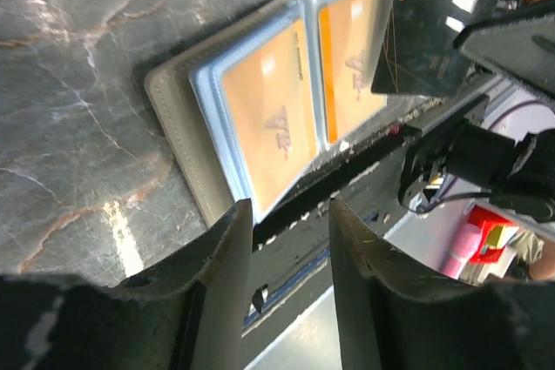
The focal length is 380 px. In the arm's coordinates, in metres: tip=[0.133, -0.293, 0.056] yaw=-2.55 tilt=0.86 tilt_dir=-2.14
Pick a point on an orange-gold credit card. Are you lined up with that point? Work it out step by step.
Orange-gold credit card: at (347, 17)
Spot straight below the gripper: (235, 175)
Offset right in the image ≈ 0.082 m
Offset up in the image ≈ 0.054 m
Image right, in the arm's axes = (cos(yaw), sin(yaw)) = (cos(-2.55), sin(-2.55)) = (-0.830, -0.558)
Image up, in the arm's axes = (-sin(yaw), cos(yaw)) = (0.558, -0.830)
Move = offset right × image right + offset up × image up = 0.082 × (-0.830, -0.558) + 0.054 × (0.558, -0.830) = (-0.038, -0.091) m
Goal = tip + move = (0.133, -0.293) + (-0.038, -0.091) = (0.095, -0.384) m
Distance to move = √((-0.038)² + (-0.091)²) = 0.099 m
Lined up (within 0.02 m)? 0.099 ≥ 0.02, so no
